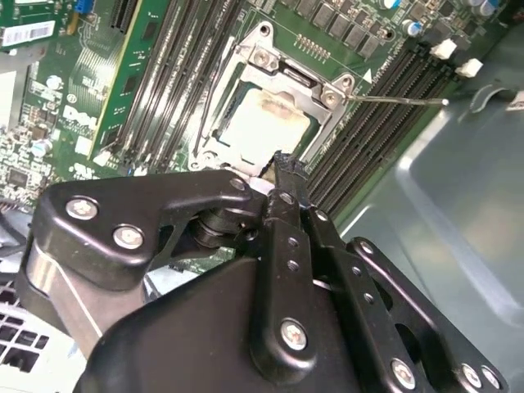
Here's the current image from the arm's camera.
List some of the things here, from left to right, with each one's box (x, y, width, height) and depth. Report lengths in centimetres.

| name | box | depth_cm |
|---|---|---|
| green expansion card | [0, 0, 506, 215] | 17.9 |
| black memory slot | [120, 0, 18, 34] | 16.3 |
| black memory slot | [126, 1, 75, 159] | 20.0 |
| black memory slot | [137, 5, 84, 155] | 18.0 |
| black memory slot | [154, 0, 89, 172] | 17.3 |
| black memory slot | [308, 49, 143, 165] | 20.8 |

